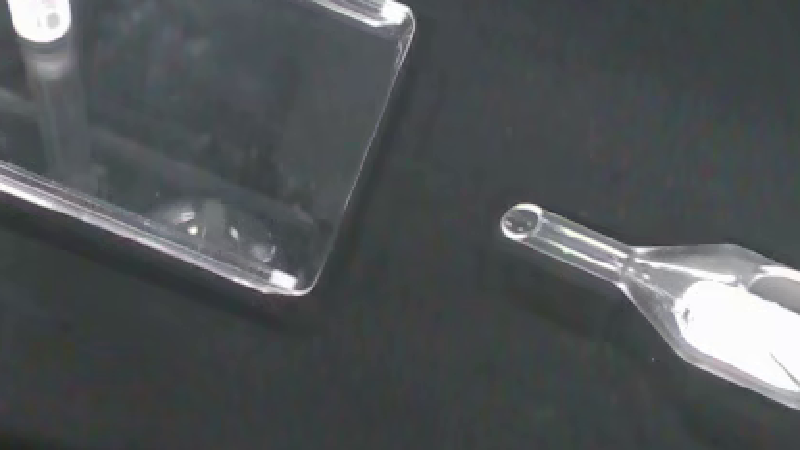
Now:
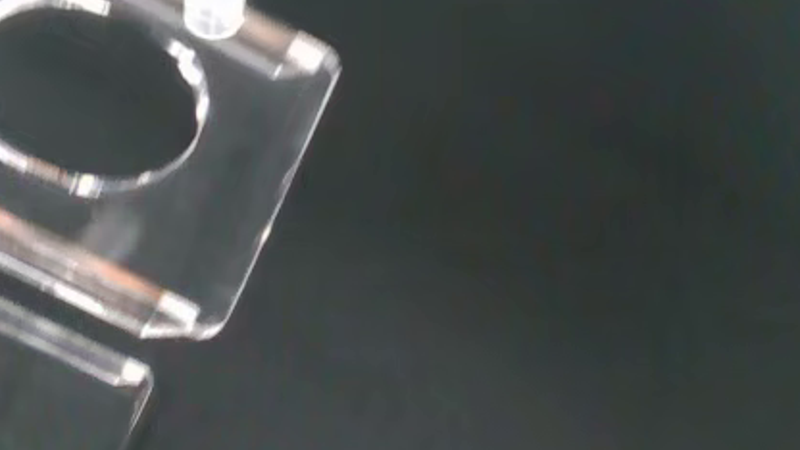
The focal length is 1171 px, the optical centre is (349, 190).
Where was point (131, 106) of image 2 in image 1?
out of view
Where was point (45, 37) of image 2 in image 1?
out of view
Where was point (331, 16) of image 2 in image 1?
out of view
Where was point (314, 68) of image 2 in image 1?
out of view
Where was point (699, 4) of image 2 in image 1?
out of view
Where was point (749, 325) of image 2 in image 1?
out of view
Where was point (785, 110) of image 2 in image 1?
out of view
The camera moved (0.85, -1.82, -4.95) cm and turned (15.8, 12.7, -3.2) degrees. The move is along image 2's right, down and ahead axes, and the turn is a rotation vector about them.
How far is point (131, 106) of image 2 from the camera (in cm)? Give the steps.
In image 1: out of view, so can't triangulate
Estimated depth ≈ 45.8 cm
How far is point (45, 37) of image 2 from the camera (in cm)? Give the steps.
In image 1: out of view, so can't triangulate
Estimated depth ≈ 46.0 cm
